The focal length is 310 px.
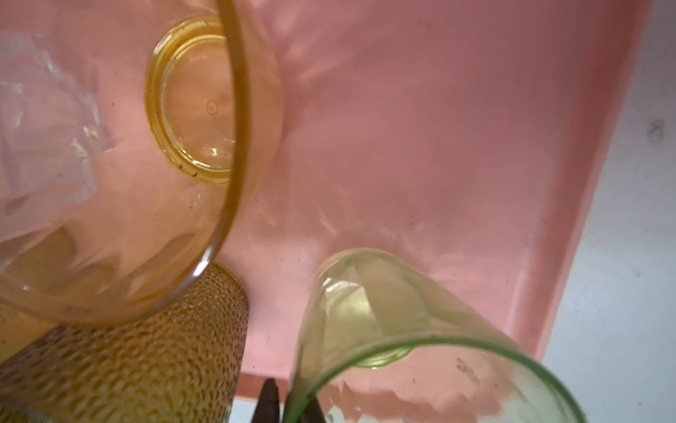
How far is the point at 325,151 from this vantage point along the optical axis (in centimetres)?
13.9

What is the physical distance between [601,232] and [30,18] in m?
0.27

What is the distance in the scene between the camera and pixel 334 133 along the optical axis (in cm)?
13.6

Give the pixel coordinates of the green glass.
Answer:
[454, 315]

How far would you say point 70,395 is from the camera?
0.204ft

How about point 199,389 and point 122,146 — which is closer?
point 199,389

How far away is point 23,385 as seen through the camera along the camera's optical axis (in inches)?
2.38

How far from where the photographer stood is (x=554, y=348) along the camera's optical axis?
16.6 centimetres

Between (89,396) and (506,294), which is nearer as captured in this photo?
(89,396)

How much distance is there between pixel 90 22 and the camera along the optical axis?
124mm

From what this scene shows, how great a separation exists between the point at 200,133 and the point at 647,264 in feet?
0.66

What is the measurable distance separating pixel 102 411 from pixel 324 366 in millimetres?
60

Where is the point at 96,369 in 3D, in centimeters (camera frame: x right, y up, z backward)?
(-6.4, -3.9, -7.0)

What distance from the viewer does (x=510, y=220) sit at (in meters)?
0.15

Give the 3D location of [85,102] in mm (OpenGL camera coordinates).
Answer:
(-124, 50, -133)

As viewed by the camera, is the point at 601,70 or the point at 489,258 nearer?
the point at 601,70

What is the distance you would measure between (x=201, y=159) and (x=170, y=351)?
81mm

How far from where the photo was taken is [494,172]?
0.14 meters
